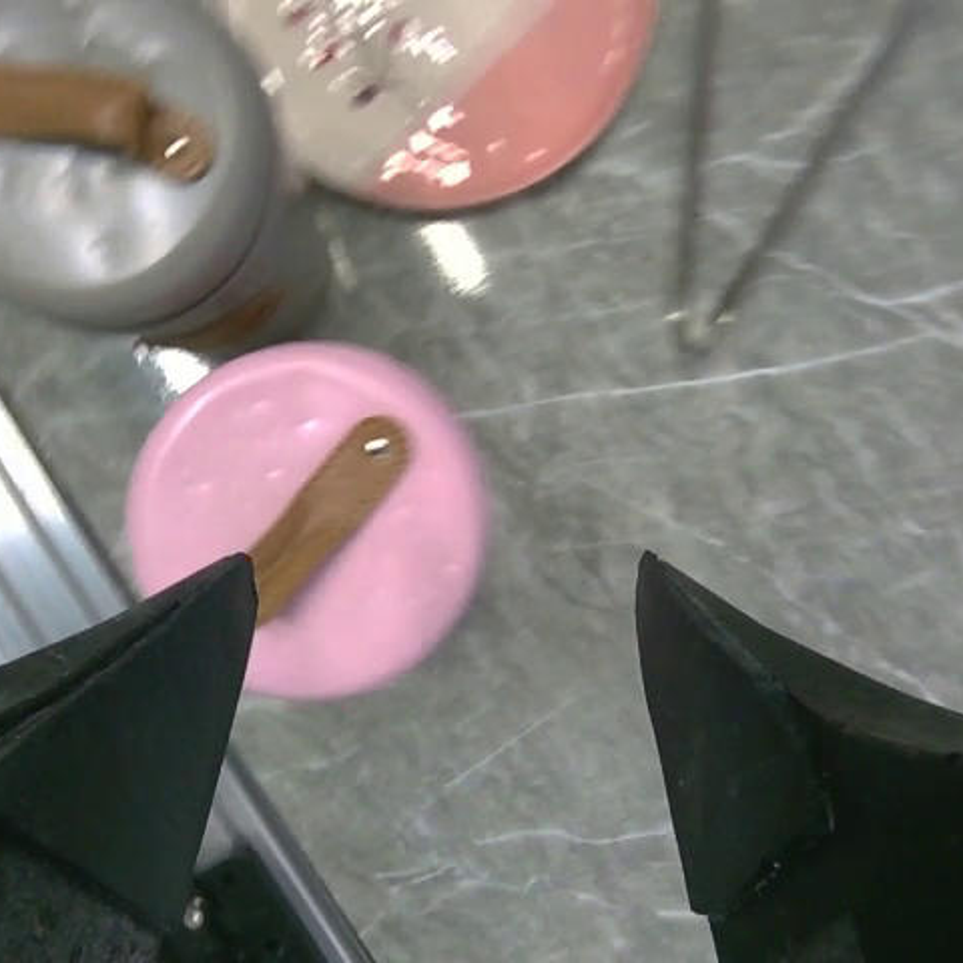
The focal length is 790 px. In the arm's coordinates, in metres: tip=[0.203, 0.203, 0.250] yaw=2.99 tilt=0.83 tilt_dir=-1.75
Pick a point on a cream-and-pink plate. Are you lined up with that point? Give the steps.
Cream-and-pink plate: at (420, 105)
Going straight down, the gripper lands at: (443, 526)
Gap right in the image ≈ -0.014 m
Gap up in the image ≈ 0.185 m
Image right, in the arm's axes = (cos(yaw), sin(yaw)) = (cos(2.99), sin(2.99)) = (-0.989, 0.151)
Image up, in the arm's axes = (-sin(yaw), cos(yaw)) = (-0.151, -0.989)
Move = gap right × image right + gap up × image up = -0.014 × (-0.989, 0.151) + 0.185 × (-0.151, -0.989) = (-0.014, -0.185) m
Target = tip + move = (0.203, 0.203) + (-0.014, -0.185) = (0.189, 0.018) m
Distance to move = √((-0.014)² + (-0.185)²) = 0.186 m
Lined up (within 0.02 m)? 0.186 ≥ 0.02, so no
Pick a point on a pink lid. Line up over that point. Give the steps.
Pink lid: at (249, 432)
Going straight down, the gripper lands at: (443, 526)
Gap right in the image ≈ -0.057 m
Gap up in the image ≈ 0.028 m
Image right, in the arm's axes = (cos(yaw), sin(yaw)) = (cos(2.99), sin(2.99)) = (-0.989, 0.151)
Image up, in the arm's axes = (-sin(yaw), cos(yaw)) = (-0.151, -0.989)
Move = gap right × image right + gap up × image up = -0.057 × (-0.989, 0.151) + 0.028 × (-0.151, -0.989) = (0.052, -0.036) m
Target = tip + move = (0.203, 0.203) + (0.052, -0.036) = (0.255, 0.167) m
Distance to move = √(0.052² + (-0.036)²) = 0.063 m
Lined up already (within 0.02 m)? 0.063 ≥ 0.02, so no
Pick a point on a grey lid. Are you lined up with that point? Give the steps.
Grey lid: at (99, 241)
Going straight down, the gripper lands at: (443, 526)
Gap right in the image ≈ -0.097 m
Gap up in the image ≈ 0.081 m
Image right, in the arm's axes = (cos(yaw), sin(yaw)) = (cos(2.99), sin(2.99)) = (-0.989, 0.151)
Image up, in the arm's axes = (-sin(yaw), cos(yaw)) = (-0.151, -0.989)
Move = gap right × image right + gap up × image up = -0.097 × (-0.989, 0.151) + 0.081 × (-0.151, -0.989) = (0.084, -0.095) m
Target = tip + move = (0.203, 0.203) + (0.084, -0.095) = (0.287, 0.108) m
Distance to move = √(0.084² + (-0.095)²) = 0.127 m
Lined up (within 0.02 m)? 0.127 ≥ 0.02, so no
